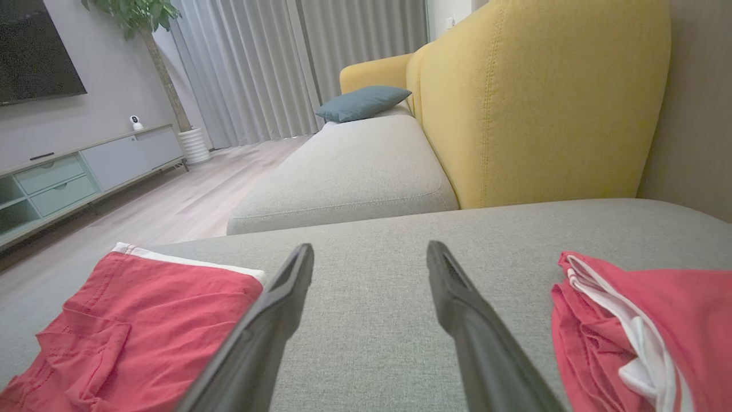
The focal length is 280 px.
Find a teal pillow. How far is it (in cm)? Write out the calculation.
Position in the image: (357, 105)
Opposite edges: (321, 117), (406, 89)
Size in the image = √((406 − 321)² + (117 − 89)²) = 89 px
Actual size ≈ 54.3 cm
Depth = focal length × actual size / size in the image = 280 × 54.3 / 89 = 170.8 cm
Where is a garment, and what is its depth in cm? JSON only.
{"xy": [130, 341], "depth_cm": 22.1}
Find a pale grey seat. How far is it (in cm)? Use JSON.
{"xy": [369, 361], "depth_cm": 21.6}
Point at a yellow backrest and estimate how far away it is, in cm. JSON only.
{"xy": [542, 82], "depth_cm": 42.2}
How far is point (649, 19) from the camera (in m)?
0.375
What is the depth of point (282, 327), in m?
0.078
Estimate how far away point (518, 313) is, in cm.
23.2
